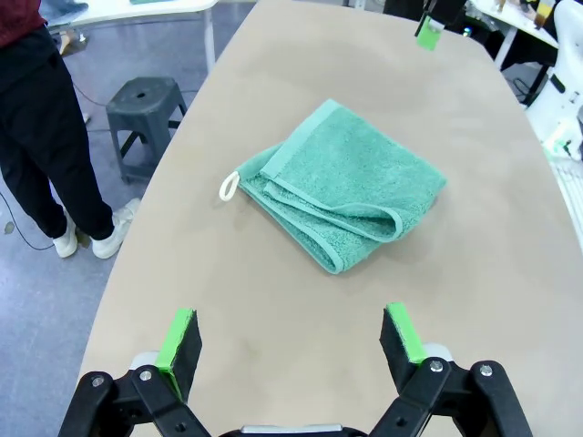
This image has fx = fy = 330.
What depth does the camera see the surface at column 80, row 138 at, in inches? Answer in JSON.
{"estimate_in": 32.2}

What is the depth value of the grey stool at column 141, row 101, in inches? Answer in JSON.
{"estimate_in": 45.8}

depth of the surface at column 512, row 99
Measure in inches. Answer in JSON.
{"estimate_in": 21.3}

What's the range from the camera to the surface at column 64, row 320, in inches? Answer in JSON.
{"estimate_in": 42.6}

